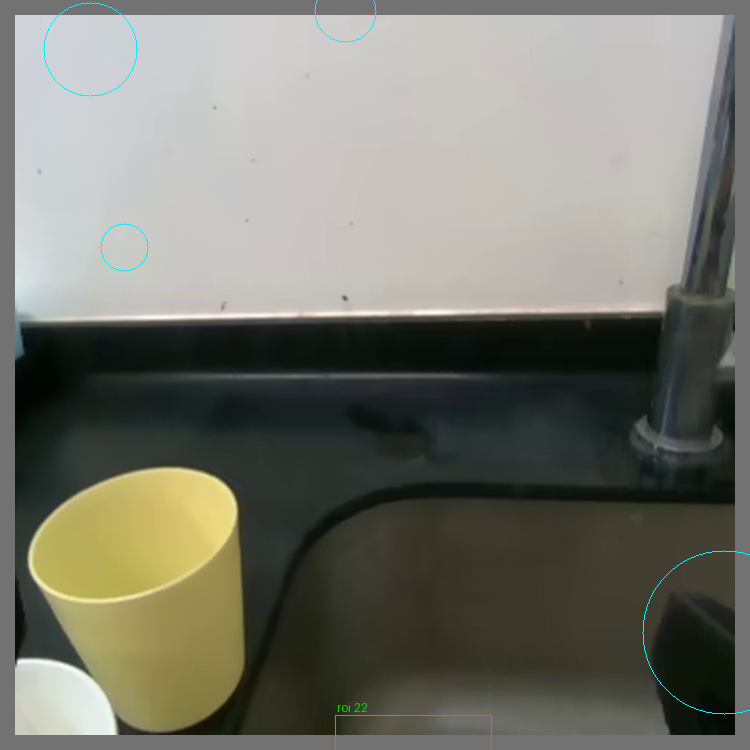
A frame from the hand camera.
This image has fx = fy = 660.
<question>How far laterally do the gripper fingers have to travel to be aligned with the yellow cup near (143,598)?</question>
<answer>6.4cm left</answer>
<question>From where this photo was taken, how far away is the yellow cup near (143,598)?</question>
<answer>About 21.1cm</answer>
